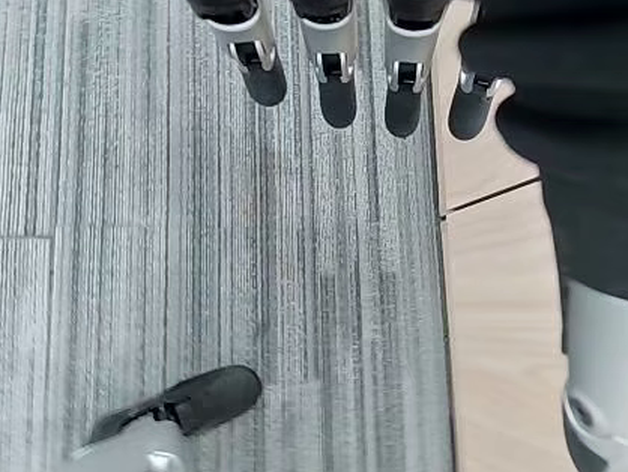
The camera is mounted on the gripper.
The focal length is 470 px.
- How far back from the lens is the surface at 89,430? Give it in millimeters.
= 548
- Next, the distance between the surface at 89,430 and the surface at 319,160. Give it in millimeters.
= 427
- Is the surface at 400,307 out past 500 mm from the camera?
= Yes.
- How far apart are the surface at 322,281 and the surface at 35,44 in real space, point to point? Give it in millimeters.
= 441
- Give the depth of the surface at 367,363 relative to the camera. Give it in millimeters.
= 650
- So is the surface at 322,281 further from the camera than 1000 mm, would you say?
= No.
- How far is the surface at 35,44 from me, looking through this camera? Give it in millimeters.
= 588
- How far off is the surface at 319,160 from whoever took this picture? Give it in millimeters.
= 666
